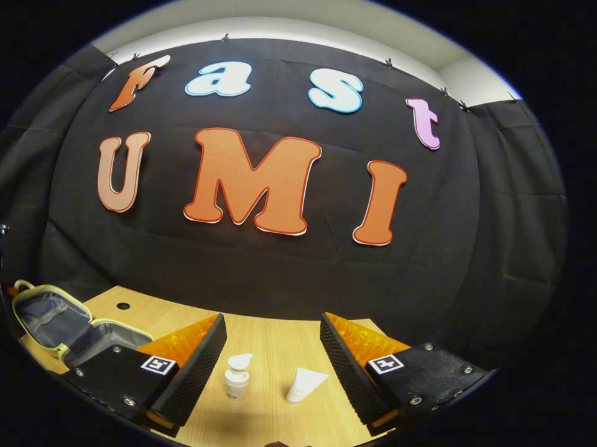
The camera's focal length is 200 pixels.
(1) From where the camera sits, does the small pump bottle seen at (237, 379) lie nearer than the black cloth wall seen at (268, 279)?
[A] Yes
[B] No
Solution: [A]
